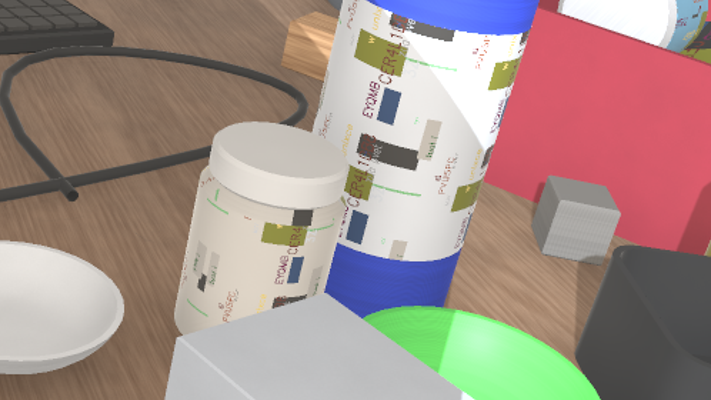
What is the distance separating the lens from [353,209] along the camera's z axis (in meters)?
0.553

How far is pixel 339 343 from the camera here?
0.404 metres

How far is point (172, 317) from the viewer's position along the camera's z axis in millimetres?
542

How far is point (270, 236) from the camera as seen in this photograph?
1.588 feet

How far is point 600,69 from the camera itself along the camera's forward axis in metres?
0.727

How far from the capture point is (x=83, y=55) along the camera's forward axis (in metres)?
0.820

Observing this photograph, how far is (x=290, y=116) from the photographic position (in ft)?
2.596

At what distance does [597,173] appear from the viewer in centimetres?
74.6

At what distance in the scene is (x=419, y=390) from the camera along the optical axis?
39.0 centimetres
